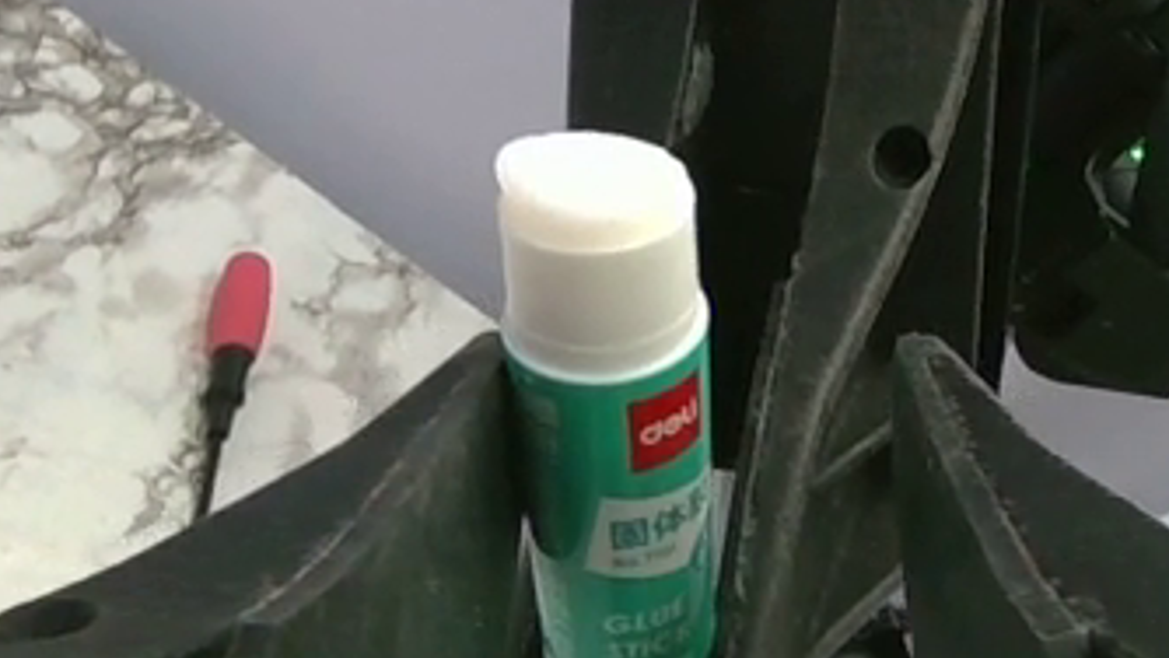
Input: What's the straight distance from the red-handled screwdriver at [243, 295] over to the white cap at [600, 208]? Answer in a sentence.
Output: The Euclidean distance from the red-handled screwdriver at [243, 295] to the white cap at [600, 208] measures 52.3 cm.
Input: For my lab report, what is the width of the white cap at [600, 208]? Answer in a sentence.
Output: To grasp the white cap at [600, 208], the gripper must open about 1.7 cm.
Input: Guess how far the red-handled screwdriver at [243, 295] is from the lens. Answer in a sentence.
Output: The red-handled screwdriver at [243, 295] has a depth from the camera of 59.3 cm.
